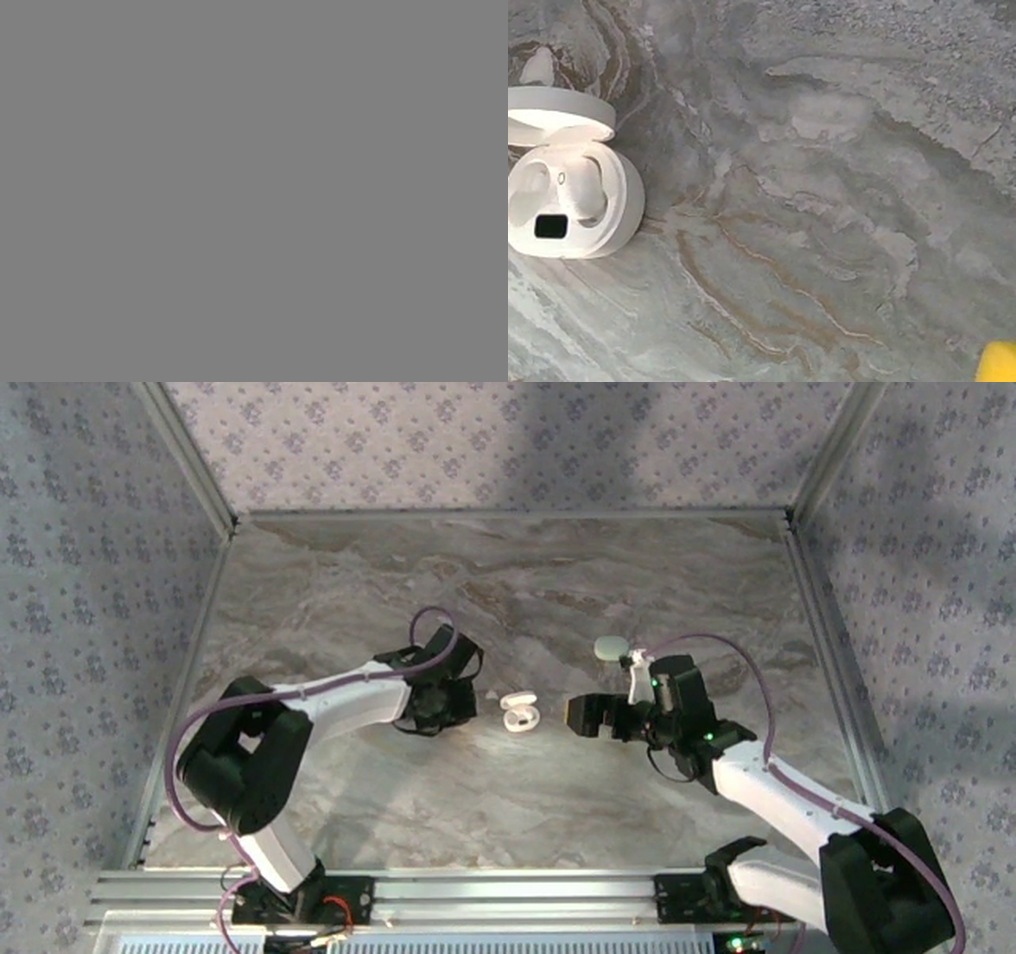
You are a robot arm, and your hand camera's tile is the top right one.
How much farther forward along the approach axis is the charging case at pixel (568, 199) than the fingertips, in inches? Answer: 4.0in
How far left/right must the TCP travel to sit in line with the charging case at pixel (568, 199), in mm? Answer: 35mm left
